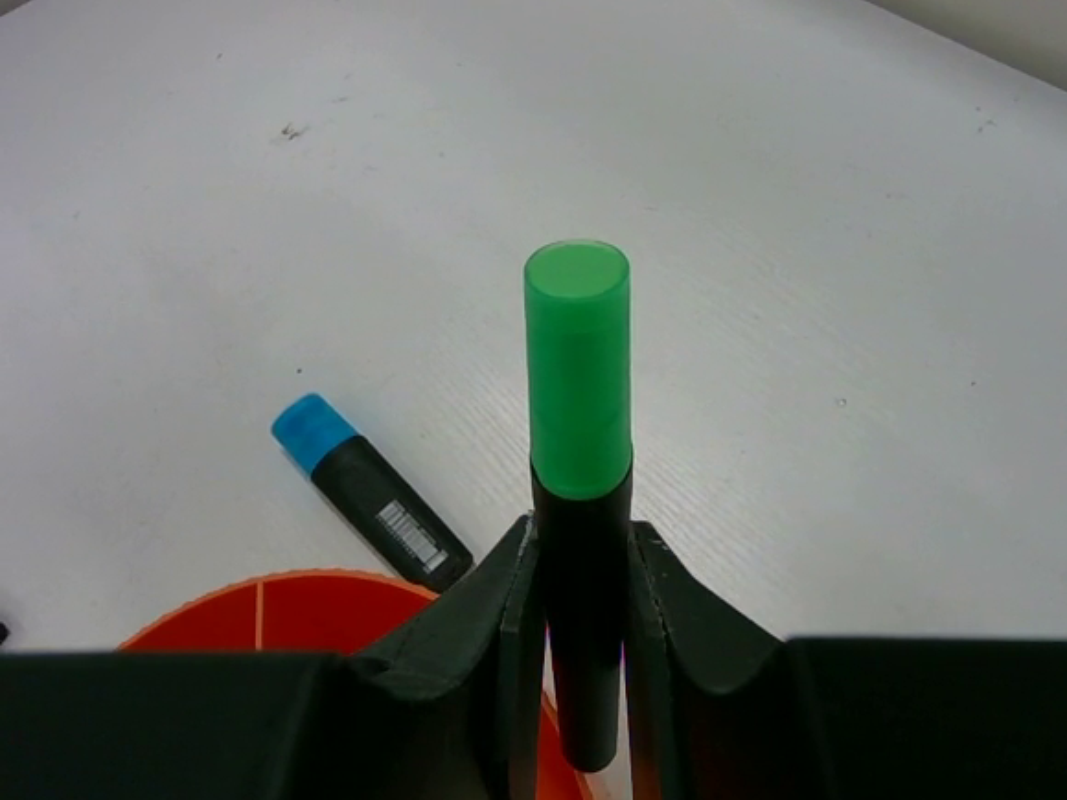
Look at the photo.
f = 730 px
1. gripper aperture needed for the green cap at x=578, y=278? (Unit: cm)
1.4 centimeters
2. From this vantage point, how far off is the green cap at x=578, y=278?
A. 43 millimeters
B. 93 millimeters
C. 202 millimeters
B. 93 millimeters
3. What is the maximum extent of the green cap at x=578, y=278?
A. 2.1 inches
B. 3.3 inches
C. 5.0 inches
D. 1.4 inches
D. 1.4 inches
